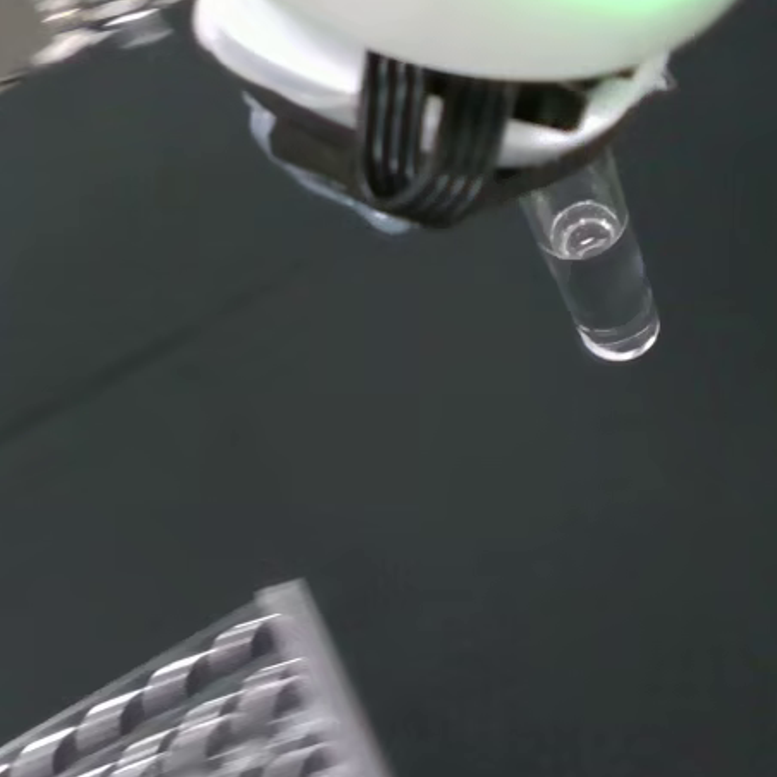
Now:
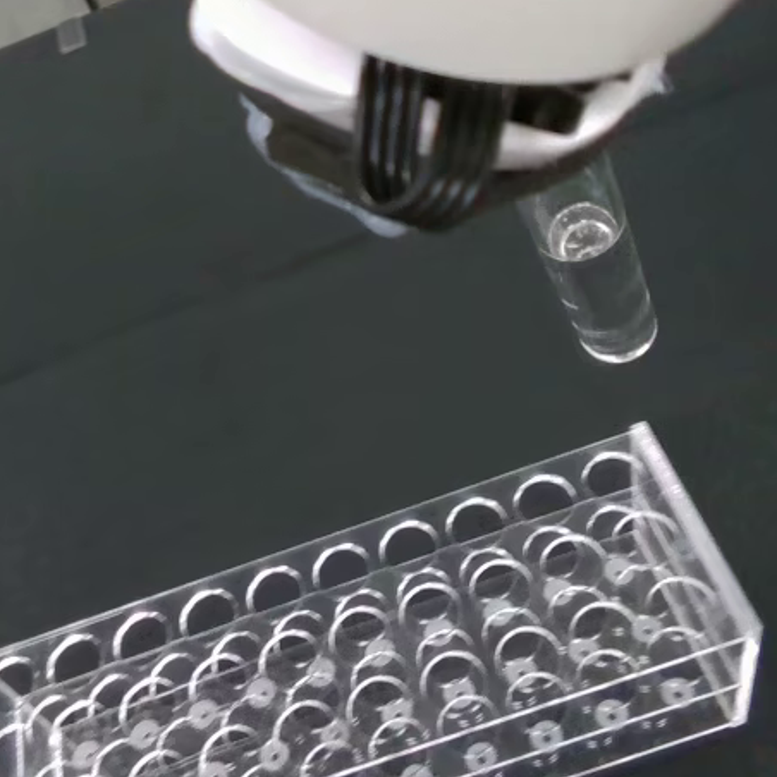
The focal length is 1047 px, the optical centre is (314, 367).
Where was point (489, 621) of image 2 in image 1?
out of view
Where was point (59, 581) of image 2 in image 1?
out of view
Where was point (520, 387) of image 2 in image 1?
[212, 540]
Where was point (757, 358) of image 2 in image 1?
[423, 476]
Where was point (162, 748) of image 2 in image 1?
out of view
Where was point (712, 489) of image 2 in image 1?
[389, 619]
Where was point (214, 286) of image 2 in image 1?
out of view
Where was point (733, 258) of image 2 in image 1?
[399, 377]
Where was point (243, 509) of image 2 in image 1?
out of view
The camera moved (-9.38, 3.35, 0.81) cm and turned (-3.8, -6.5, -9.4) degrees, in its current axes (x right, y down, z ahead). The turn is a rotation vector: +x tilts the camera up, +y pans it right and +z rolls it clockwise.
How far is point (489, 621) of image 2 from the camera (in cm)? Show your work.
In image 1: out of view, so can't triangulate
Estimated depth ≈ 39.4 cm
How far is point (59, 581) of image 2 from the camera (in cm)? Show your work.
In image 1: out of view, so can't triangulate
Estimated depth ≈ 46.5 cm
